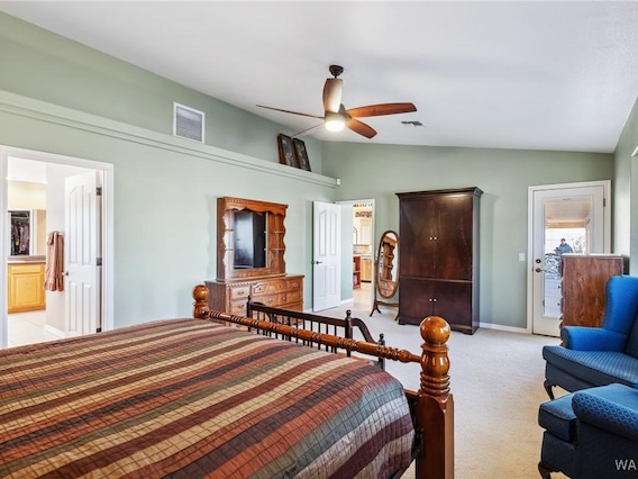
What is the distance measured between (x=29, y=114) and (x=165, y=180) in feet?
4.50

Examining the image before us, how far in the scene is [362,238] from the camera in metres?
11.6

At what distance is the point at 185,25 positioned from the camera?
9.98ft

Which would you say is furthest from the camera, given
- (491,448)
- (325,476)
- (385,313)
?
(385,313)

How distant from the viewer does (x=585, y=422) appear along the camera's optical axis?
1.61m

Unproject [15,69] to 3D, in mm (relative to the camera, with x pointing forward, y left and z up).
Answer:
(3174, 2693, 1508)

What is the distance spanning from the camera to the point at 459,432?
248 centimetres

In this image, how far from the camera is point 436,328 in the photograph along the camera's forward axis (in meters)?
1.43

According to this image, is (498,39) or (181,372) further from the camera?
(498,39)

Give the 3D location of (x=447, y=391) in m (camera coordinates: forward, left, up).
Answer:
(1.49, -0.54, -0.64)

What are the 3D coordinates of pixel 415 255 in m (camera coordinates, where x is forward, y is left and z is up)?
(5.54, -1.48, -0.25)

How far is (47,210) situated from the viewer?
5.18 meters

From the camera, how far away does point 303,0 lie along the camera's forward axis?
2401 millimetres

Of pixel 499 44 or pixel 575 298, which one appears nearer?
pixel 499 44

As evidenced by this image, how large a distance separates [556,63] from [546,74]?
194mm

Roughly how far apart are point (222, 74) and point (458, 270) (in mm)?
4006

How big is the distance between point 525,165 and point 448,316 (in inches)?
94.8

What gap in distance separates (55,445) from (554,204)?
568cm

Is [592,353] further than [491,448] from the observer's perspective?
Yes

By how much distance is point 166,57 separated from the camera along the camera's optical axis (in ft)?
12.2

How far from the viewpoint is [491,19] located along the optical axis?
2.14 metres

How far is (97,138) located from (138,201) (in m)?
0.74

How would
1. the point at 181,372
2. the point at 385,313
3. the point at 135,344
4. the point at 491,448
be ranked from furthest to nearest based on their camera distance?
the point at 385,313 → the point at 491,448 → the point at 135,344 → the point at 181,372
